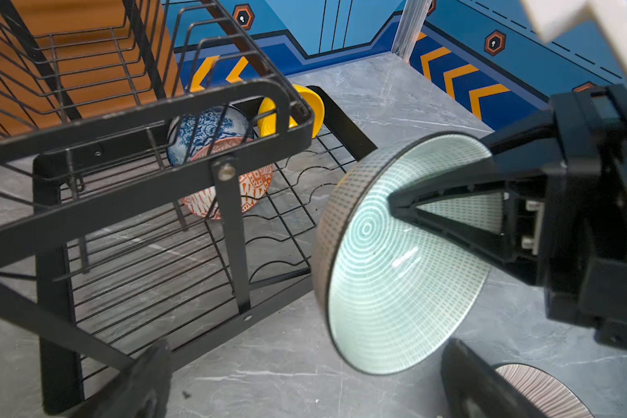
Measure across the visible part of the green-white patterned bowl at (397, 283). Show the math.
True size ≈ 11.0 cm
Edge pixels: (400, 371), (402, 143)
Size in the image = √((402 − 400)² + (371 − 143)²) = 228 px
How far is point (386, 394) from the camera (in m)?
0.30
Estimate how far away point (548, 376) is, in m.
0.26
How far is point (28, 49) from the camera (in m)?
0.26
